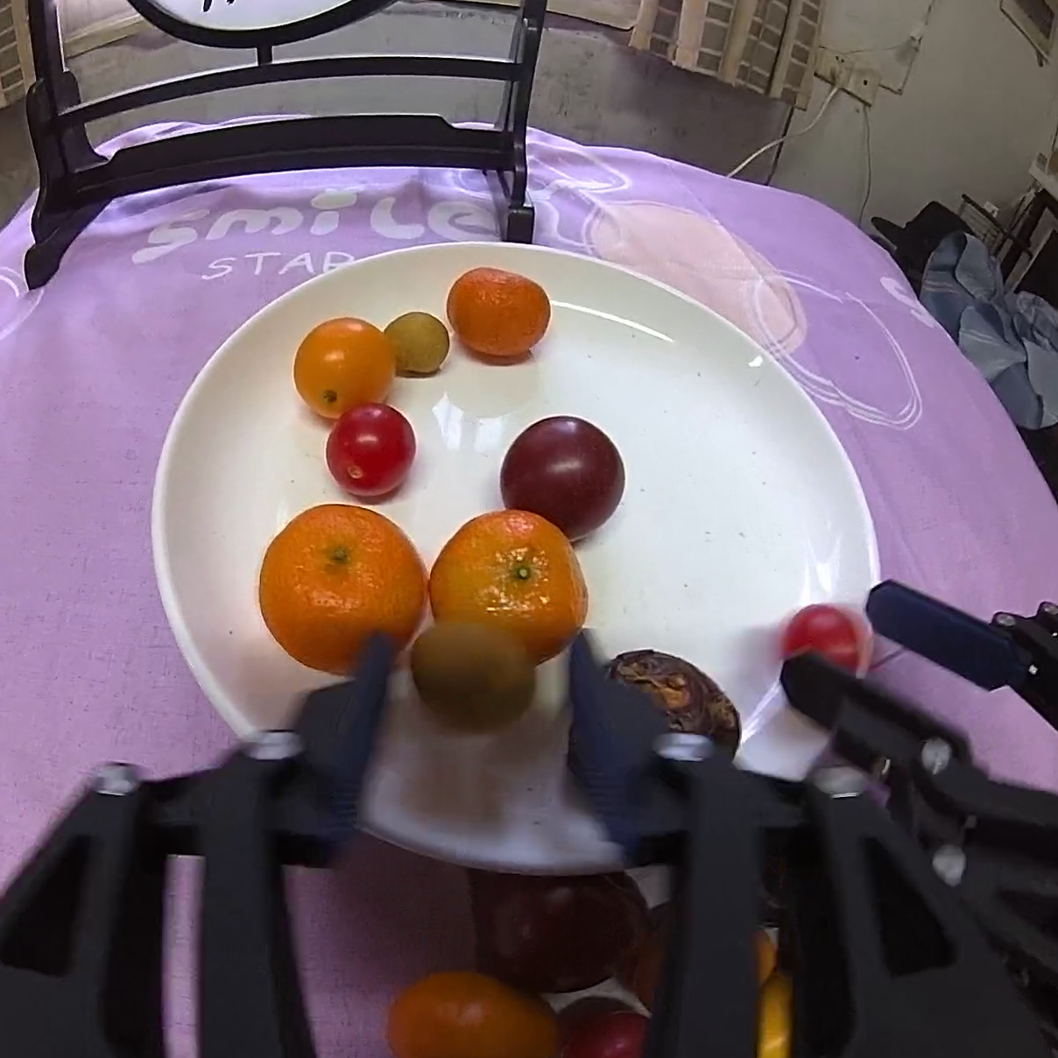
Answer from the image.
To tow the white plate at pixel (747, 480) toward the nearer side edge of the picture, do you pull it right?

Yes.

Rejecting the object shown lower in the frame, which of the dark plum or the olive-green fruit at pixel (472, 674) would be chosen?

The olive-green fruit.

